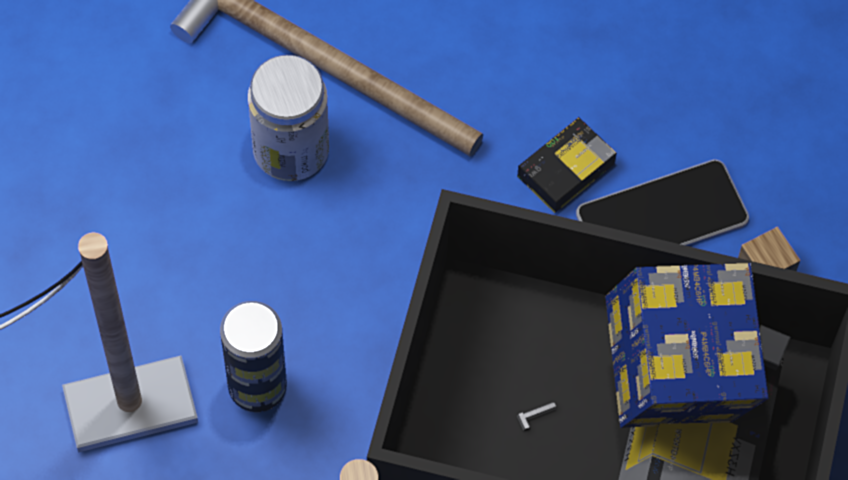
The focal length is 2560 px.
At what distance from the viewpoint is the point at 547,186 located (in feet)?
7.771

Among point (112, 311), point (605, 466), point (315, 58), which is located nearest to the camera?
point (112, 311)

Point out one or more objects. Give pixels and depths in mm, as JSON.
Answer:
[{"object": "block", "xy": [772, 346], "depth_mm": 2219}, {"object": "jar", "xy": [289, 118], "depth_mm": 2284}]

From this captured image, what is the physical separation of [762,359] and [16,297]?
2.253 ft

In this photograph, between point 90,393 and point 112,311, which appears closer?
point 112,311

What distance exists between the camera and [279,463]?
227.4 cm

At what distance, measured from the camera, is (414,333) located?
2.209 m

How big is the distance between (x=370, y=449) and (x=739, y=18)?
616 mm

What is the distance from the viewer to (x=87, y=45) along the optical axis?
2.453 m

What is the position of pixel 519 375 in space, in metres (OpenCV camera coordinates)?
(0.086, 0.122, 2.310)

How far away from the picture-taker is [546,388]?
2305mm

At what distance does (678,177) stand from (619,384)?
11.03 inches

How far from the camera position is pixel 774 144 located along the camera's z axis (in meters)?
2.419

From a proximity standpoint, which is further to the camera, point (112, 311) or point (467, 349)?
point (467, 349)

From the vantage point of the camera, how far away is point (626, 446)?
2243 mm

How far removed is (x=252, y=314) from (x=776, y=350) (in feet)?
1.488

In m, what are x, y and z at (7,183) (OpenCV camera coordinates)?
(-0.388, -0.053, 2.389)

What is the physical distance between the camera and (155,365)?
2.296 meters
